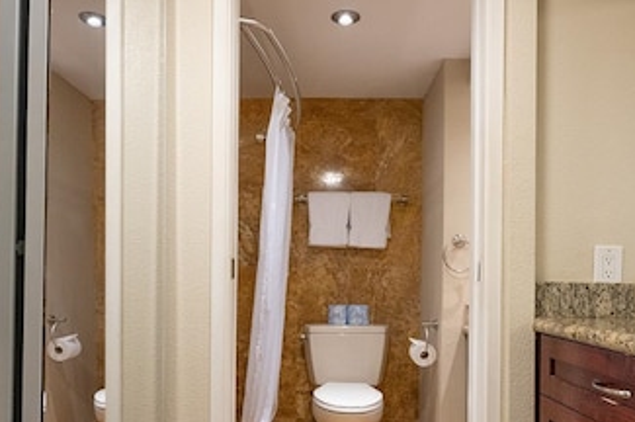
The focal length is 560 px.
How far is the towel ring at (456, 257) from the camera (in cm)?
298.8
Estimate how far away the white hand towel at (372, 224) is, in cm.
353.9
